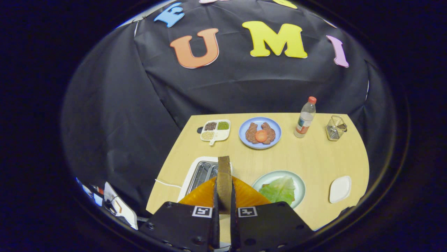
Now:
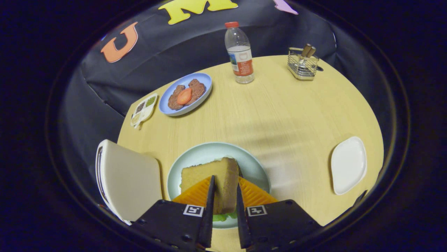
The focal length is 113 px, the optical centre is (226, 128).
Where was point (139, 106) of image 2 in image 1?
[208, 124]
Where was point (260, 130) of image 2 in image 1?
[303, 169]
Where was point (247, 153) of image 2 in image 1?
[298, 179]
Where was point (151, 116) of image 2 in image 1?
[226, 139]
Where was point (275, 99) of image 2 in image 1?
[313, 151]
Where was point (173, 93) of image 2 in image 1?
[249, 128]
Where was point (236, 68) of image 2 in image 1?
[300, 128]
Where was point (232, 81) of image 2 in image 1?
[291, 133]
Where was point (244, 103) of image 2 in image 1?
[298, 151]
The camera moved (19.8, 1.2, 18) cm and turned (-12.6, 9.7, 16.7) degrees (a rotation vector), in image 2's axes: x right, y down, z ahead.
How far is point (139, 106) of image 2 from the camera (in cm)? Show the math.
Match in image 1: (208, 124)
Lens distortion: too large to triangulate
Depth by eye ≈ 41.5 cm
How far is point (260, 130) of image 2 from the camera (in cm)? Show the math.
Match in image 1: (303, 169)
Lens distortion: too large to triangulate
Depth by eye ≈ 23.5 cm
